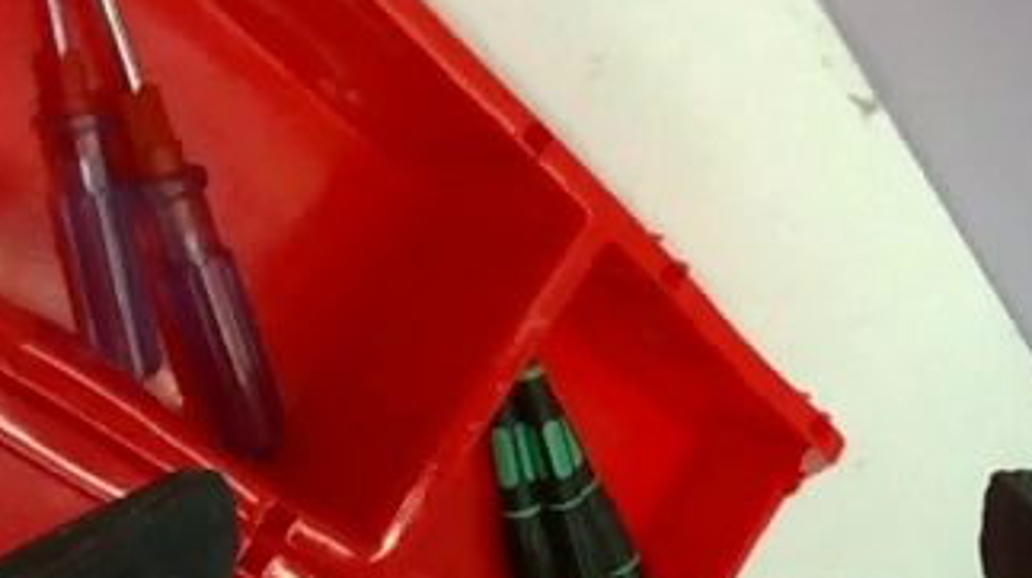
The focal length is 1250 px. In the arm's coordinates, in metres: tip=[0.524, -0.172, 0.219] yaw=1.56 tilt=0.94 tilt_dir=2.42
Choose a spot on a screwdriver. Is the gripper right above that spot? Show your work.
Screwdriver: at (228, 368)
Where the gripper would land: (42, 282)
Gap right in the image ≈ 0.037 m
Gap up in the image ≈ -0.025 m
Image right, in the arm's axes = (cos(yaw), sin(yaw)) = (cos(1.56), sin(1.56)) = (0.011, 1.000)
Image up, in the arm's axes = (-sin(yaw), cos(yaw)) = (-1.000, 0.011)
Move = gap right · image right + gap up · image up = 0.037 · (0.011, 1.000) + (-0.025) · (-1.000, 0.011) = (0.025, 0.037) m
New position = tip + move = (0.524, -0.172) + (0.025, 0.037) = (0.549, -0.135) m
Length of the move = √(0.025² + 0.037²) = 0.045 m
Lined up (within 0.02 m)? 0.045 ≥ 0.02, so no
